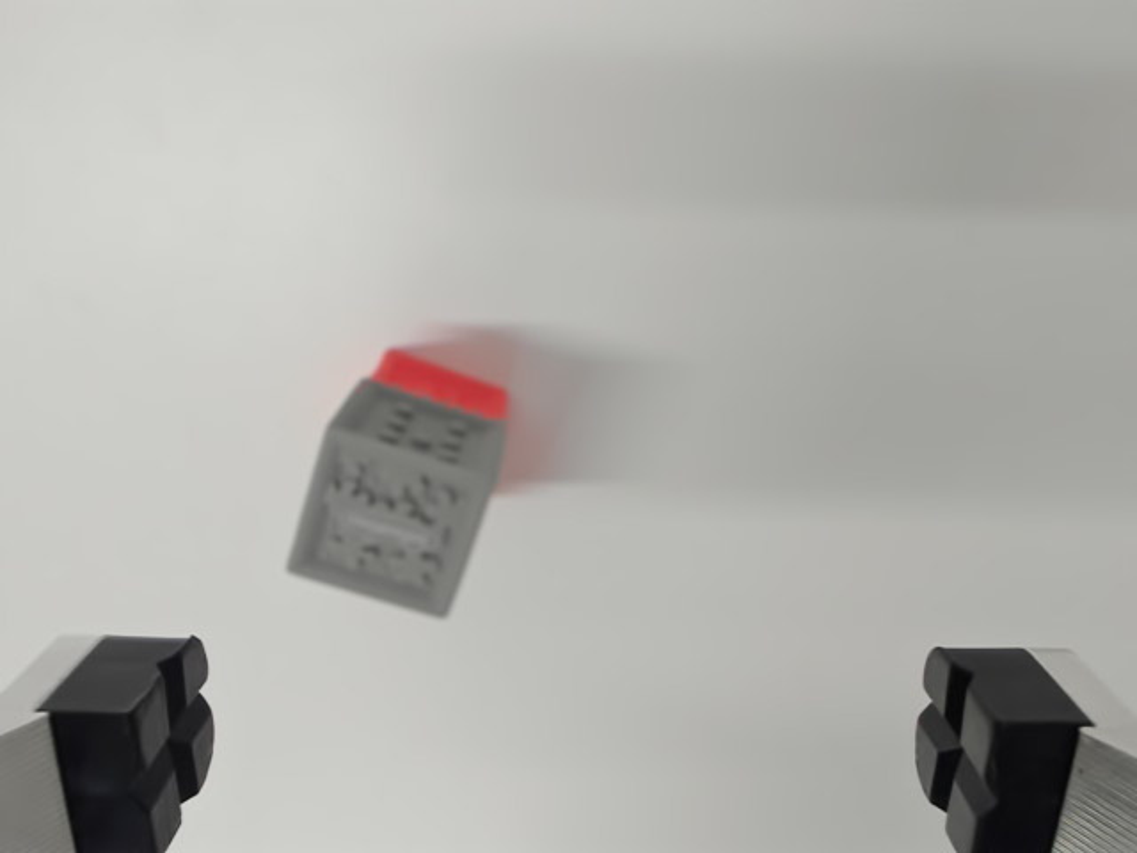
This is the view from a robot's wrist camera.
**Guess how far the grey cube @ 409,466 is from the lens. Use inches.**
11.3

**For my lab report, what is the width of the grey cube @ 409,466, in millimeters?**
55

